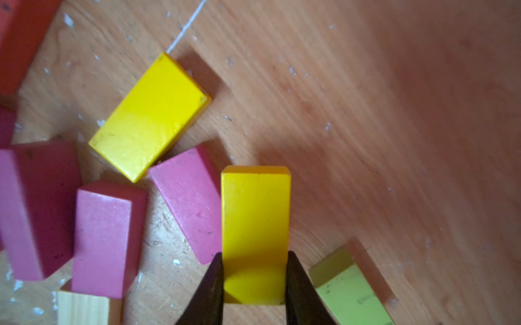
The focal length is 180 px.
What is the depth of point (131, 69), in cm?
10.0
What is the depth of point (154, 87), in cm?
8.8
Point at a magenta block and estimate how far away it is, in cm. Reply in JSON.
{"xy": [40, 177], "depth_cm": 8.7}
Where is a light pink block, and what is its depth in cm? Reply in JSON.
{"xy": [111, 205], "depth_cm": 9.8}
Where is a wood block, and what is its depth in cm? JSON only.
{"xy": [185, 177], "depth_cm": 9.7}
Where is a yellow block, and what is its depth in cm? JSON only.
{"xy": [160, 109], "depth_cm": 9.0}
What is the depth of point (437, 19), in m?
0.103
